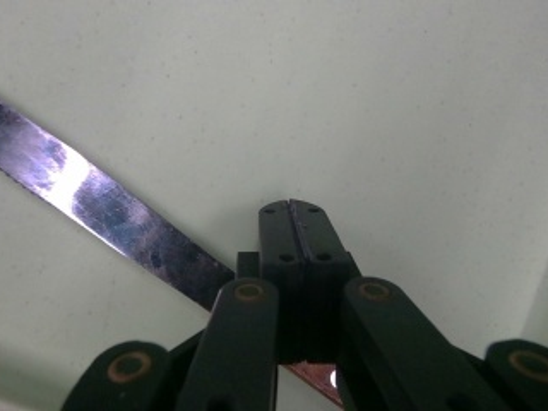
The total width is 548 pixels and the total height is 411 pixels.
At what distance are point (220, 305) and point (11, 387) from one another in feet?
0.26

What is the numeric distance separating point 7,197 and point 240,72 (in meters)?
0.08

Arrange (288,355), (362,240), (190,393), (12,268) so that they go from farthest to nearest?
1. (362,240)
2. (12,268)
3. (288,355)
4. (190,393)

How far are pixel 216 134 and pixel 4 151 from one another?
0.06 m

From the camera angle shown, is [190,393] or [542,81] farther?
[542,81]

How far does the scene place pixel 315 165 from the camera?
0.392ft

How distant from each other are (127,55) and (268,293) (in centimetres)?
8.4

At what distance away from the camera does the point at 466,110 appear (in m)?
0.13

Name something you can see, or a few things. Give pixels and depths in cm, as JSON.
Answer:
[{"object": "serrated blade", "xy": [67, 180], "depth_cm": 10.4}]

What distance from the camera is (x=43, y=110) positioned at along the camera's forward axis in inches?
4.07

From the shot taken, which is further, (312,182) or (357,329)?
(312,182)

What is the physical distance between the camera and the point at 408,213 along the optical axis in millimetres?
126

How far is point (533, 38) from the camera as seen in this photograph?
13.8 centimetres

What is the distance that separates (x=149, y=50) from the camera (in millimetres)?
110

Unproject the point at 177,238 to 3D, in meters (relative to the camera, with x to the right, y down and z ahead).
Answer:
(-0.029, 0.010, 0.109)

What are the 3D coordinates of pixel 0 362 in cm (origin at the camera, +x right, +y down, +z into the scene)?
(-7.6, 4.3, 9.9)

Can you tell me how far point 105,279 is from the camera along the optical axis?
0.347 ft

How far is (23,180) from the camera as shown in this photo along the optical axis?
10.1cm
